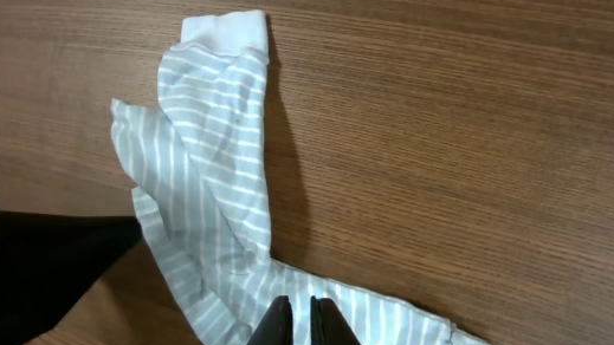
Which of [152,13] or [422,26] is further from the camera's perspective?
[152,13]

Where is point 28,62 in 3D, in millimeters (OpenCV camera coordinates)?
(-239, -95, 328)

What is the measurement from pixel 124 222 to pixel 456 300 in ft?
0.713

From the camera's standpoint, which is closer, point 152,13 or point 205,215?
point 205,215

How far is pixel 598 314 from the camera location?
0.214 metres

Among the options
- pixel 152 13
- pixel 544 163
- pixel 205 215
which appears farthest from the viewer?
pixel 152 13

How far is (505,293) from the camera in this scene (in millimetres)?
227

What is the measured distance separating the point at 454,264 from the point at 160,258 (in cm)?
20.4

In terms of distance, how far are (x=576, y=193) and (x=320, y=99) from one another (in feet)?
0.539

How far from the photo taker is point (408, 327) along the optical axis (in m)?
0.234

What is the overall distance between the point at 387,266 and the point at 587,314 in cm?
11.5

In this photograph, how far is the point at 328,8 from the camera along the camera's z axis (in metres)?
0.259

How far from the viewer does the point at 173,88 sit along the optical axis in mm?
266

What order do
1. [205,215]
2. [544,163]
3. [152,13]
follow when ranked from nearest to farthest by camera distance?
[544,163], [205,215], [152,13]

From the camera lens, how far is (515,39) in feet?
0.749

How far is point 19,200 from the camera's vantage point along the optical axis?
0.329 meters

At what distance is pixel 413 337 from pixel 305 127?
0.494 ft

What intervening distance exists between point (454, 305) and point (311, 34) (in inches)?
7.82

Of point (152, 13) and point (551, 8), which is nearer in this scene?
point (551, 8)

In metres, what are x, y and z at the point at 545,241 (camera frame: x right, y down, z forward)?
(0.140, 0.041, 0.222)

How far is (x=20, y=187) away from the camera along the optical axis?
12.94 inches

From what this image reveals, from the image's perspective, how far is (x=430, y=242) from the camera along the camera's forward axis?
23.9cm

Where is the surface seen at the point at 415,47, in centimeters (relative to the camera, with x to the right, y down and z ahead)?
(6.9, -7.9, 24.3)
